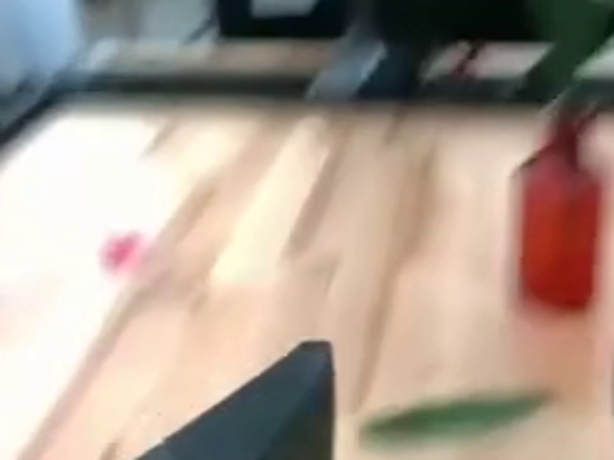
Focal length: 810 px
### longest dimension the red vase @ x=560, y=179
Roughly 123 mm.

### Exceeds 70 mm in width: the red vase @ x=560, y=179? (Y/N)
N

